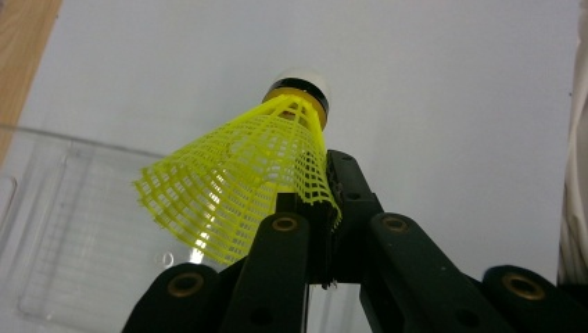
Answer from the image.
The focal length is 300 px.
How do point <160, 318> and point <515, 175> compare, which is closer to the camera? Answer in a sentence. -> Point <160, 318> is nearer.
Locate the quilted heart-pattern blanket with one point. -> I don't see the quilted heart-pattern blanket anywhere in the frame.
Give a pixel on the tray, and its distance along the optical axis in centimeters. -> <76, 229>, 27.0 cm
